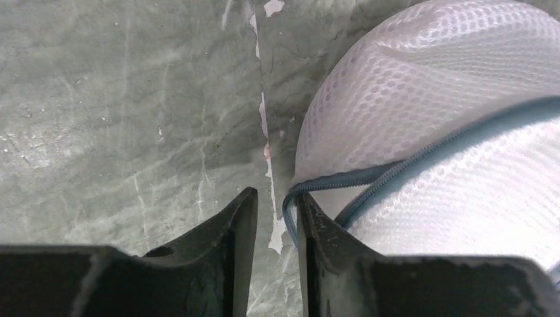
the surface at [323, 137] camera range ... 5.5 inches.
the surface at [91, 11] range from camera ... 4.4 inches.
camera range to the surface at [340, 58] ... 6.0 inches.
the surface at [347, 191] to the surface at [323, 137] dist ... 1.0 inches.
